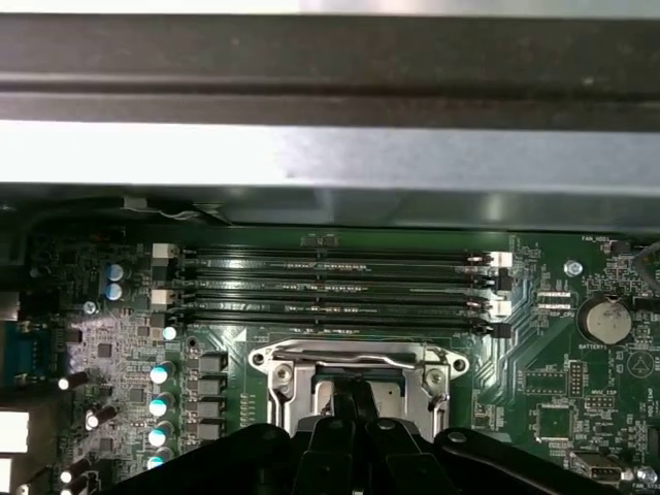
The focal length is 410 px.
For this photo, is pixel (404, 46) or pixel (425, 329) closer to the camera? Answer: Pixel (404, 46)
For this photo, is pixel (413, 440) or pixel (509, 258) closer to the camera? Answer: Pixel (413, 440)
depth of the round coin battery at pixel (606, 320)
[inches] A rough figure will do. Answer: ~7 inches
